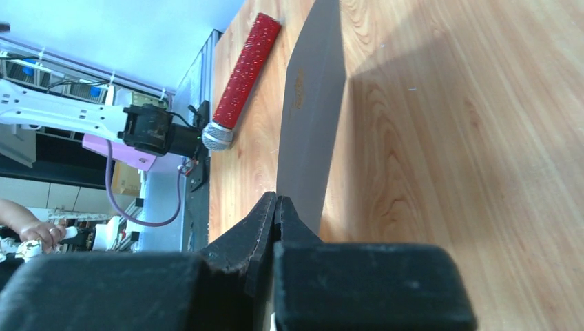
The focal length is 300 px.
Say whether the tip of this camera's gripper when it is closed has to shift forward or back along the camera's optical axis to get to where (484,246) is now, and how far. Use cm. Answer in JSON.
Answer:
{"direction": "forward", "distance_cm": 3.6}

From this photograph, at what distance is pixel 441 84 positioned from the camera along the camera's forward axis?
231 mm

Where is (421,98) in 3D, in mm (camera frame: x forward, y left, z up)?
(242, -109, 53)

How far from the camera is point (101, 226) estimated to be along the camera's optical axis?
1106 mm

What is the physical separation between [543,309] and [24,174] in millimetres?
4907

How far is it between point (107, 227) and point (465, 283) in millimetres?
1231

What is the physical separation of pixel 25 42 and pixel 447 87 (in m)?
0.95

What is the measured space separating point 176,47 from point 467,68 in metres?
0.74

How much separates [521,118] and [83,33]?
889 millimetres

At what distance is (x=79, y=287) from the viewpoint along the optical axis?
3.1 centimetres

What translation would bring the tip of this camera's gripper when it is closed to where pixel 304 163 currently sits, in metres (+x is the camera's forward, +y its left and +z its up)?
(0.012, -0.014, 0.018)

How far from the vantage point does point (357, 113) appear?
0.30 m

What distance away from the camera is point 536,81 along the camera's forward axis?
0.18 meters

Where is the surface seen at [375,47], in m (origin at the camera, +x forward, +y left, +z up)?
(0.295, -0.087, 0.117)

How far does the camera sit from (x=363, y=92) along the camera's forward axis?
0.971ft

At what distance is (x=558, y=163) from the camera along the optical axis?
0.543ft

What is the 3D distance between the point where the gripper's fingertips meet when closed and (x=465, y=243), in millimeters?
135

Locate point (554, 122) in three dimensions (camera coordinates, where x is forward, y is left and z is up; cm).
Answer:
(17.0, -15.5, 2.4)

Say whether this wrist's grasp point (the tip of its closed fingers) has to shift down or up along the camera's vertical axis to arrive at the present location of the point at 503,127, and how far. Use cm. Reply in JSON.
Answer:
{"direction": "up", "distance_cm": 4.2}

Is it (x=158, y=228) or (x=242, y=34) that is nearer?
(x=242, y=34)

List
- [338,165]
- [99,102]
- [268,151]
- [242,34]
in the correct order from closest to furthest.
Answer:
[338,165], [268,151], [242,34], [99,102]

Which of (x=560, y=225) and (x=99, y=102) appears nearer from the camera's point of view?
(x=560, y=225)

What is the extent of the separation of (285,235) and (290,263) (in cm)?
5.9

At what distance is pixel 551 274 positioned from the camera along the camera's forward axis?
158mm

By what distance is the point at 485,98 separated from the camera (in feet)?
0.67

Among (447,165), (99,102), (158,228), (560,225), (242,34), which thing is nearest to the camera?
(560,225)
